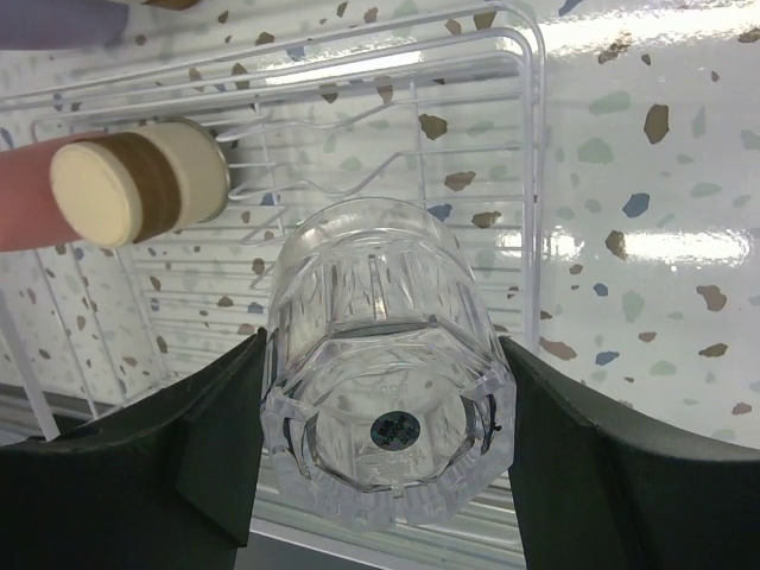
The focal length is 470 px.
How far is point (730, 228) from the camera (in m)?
0.261
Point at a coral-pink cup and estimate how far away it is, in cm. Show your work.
Position in the image: (32, 222)
Edges: (49, 140), (49, 245)
Span in pixels = 245 - 140 = 105 px
Actual span ≈ 7.3 cm
Distance = focal length * actual span / span in pixels = 470 * 7.3 / 105 = 32.7 cm
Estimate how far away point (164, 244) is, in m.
0.422
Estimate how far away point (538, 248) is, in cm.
30.4
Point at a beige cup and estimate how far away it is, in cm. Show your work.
Position in the image: (131, 187)
Edges: (129, 132), (152, 236)
Span in pixels = sqrt((152 - 129)^2 + (236 - 132)^2) = 107 px
Actual span ≈ 6.4 cm
Distance = focal length * actual span / span in pixels = 470 * 6.4 / 107 = 28.1 cm
